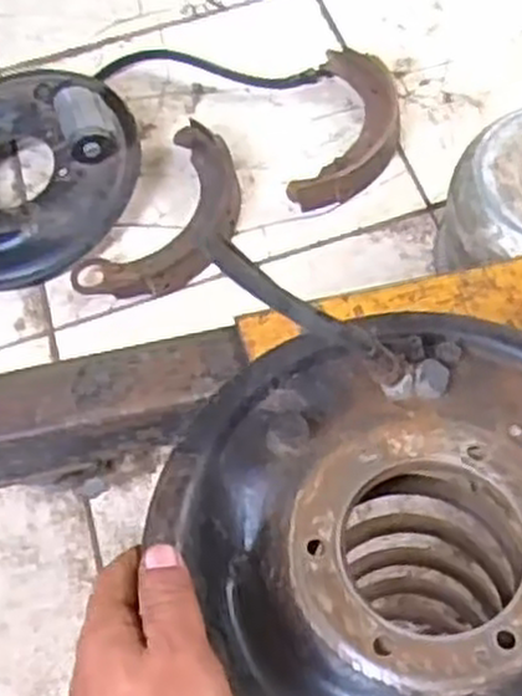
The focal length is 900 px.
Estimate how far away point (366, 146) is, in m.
0.97
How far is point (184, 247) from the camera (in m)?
0.91
